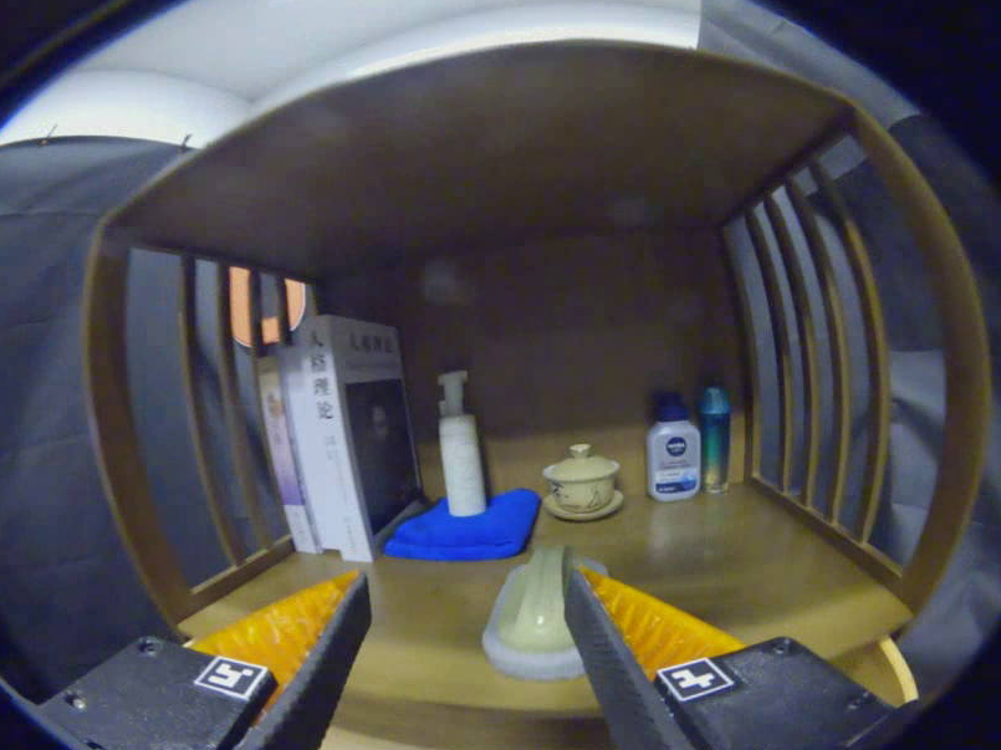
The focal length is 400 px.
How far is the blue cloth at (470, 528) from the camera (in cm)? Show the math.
Actual size ≈ 14.5 cm
Opposite edges: (389, 540), (533, 520)
Size in the image = √((533 - 389)² + (540 - 520)²) = 145 px
Distance from the camera = focal length · actual size / size in the image = 400 · 14.5 / 145 = 40.0 cm
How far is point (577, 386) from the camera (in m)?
0.461
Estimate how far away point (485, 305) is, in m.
0.471
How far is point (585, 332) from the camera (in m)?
0.450
